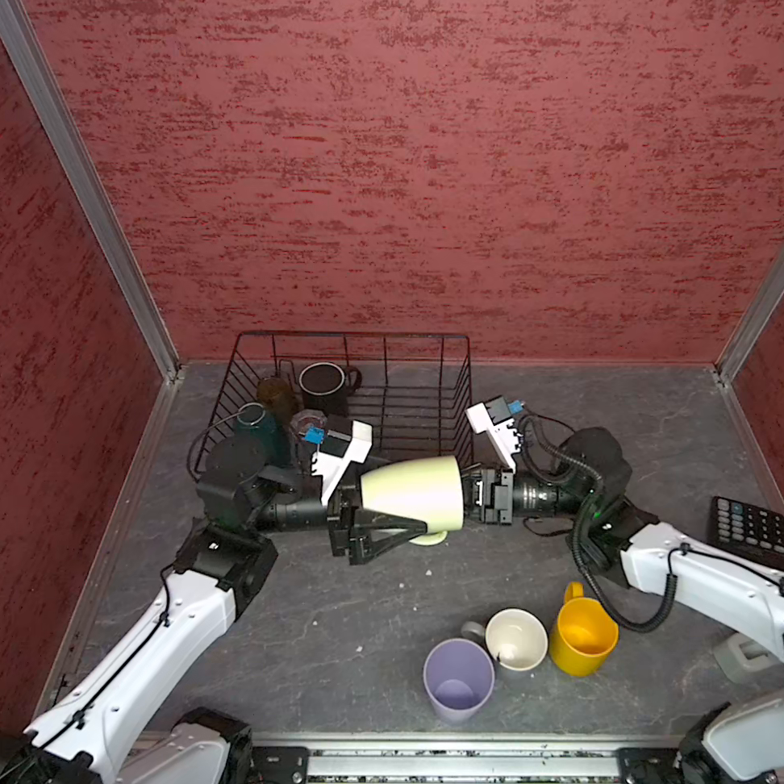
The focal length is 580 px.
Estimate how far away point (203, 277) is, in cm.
110.6
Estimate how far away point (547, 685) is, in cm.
83.4
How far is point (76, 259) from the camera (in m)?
0.956
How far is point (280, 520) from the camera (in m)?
0.617
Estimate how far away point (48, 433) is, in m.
0.876
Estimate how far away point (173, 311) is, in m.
1.169
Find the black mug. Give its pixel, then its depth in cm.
(326, 385), 104.3 cm
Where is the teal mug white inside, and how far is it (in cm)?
(253, 422), 95.7 cm
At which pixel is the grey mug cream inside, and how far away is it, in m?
(519, 637), 0.859 m
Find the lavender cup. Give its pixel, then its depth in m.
(458, 677), 0.831 m
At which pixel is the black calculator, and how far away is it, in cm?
(761, 532), 97.3 cm
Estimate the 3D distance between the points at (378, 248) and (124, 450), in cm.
60.9
